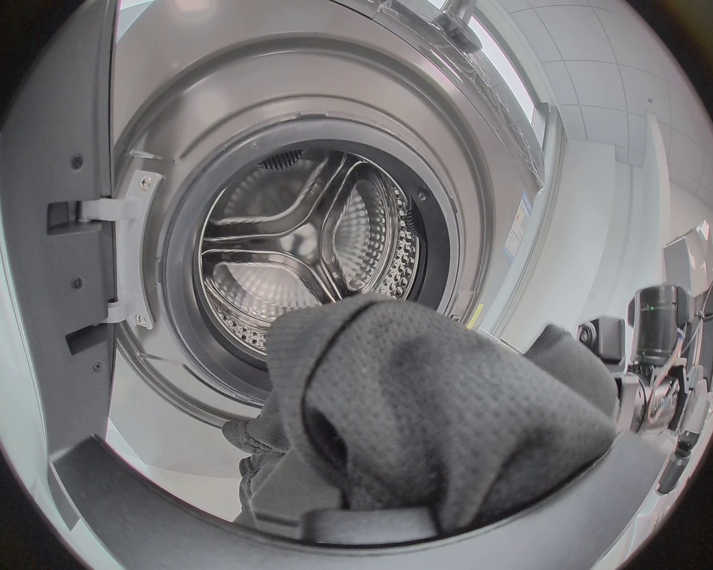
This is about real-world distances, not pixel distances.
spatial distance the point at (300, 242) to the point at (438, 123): 34.8 cm
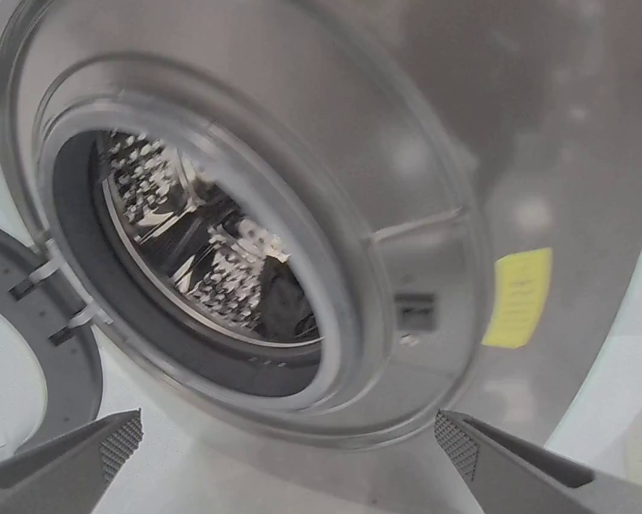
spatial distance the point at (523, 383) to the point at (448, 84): 15.9 cm
